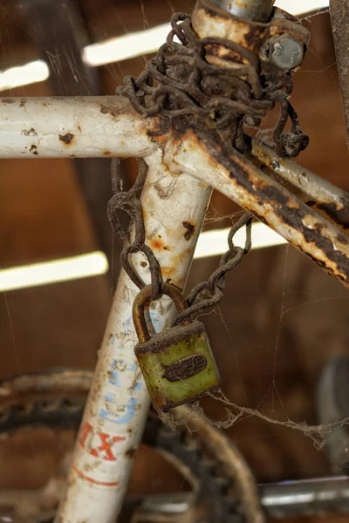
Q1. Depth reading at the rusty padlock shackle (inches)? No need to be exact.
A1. Its depth is about 18in.

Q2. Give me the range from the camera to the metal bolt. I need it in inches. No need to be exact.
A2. It's roughly 16in from the lens.

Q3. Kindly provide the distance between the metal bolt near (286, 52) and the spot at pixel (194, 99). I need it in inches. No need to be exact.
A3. Around 2in.

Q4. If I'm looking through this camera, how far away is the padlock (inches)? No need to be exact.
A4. About 18in.

